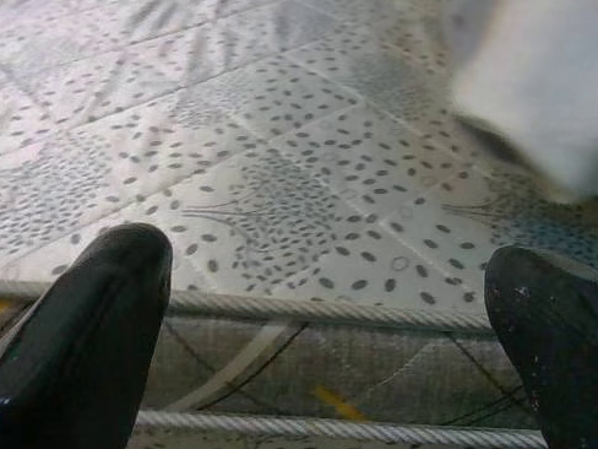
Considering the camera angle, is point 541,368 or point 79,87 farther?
point 79,87

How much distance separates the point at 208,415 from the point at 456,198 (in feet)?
0.66

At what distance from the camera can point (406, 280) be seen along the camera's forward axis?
27.1 centimetres

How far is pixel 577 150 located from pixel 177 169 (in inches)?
9.24

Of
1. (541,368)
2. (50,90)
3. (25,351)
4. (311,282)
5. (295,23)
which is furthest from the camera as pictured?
(295,23)

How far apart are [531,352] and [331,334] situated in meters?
0.17

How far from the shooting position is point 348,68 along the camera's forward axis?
0.44m

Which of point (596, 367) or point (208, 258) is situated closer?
point (596, 367)

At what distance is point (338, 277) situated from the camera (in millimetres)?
270

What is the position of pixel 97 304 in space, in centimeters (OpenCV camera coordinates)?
(-2.8, 1.1, 6.9)

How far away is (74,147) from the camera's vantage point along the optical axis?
34.8 cm

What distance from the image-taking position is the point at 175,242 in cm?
28.5

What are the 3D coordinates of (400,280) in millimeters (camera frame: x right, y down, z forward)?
(55, 30, 271)

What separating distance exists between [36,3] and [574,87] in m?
0.56

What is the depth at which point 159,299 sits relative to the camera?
9.4 centimetres

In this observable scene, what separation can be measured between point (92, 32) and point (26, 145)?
18.9cm

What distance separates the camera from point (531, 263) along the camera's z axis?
9.0cm

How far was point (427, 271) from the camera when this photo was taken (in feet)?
0.90

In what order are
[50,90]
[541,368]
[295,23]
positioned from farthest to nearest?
[295,23]
[50,90]
[541,368]

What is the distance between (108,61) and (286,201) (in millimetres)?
244

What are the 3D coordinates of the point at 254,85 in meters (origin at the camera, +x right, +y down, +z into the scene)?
(-0.037, -0.115, 0.413)

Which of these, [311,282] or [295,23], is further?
[295,23]

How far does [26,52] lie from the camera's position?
0.46 m
